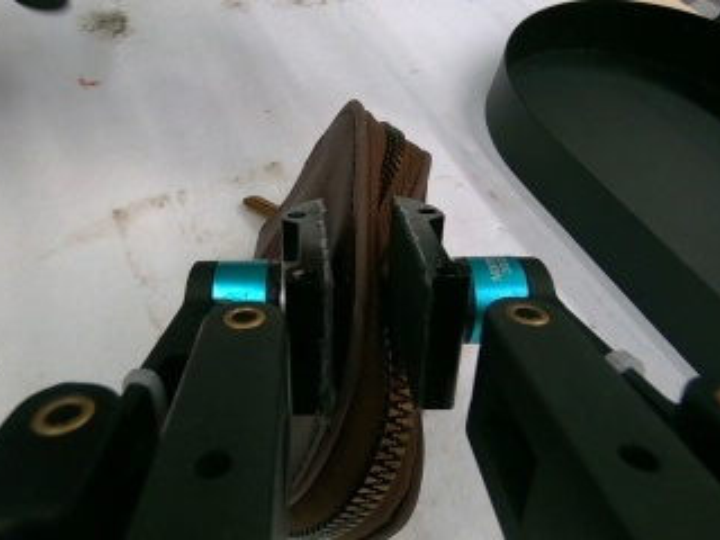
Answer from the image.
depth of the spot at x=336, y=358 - 3.7 inches
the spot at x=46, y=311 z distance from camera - 6.5 inches
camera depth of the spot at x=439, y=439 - 6.2 inches
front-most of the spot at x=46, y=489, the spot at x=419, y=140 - the spot at x=46, y=489
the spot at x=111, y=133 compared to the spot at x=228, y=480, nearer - the spot at x=228, y=480
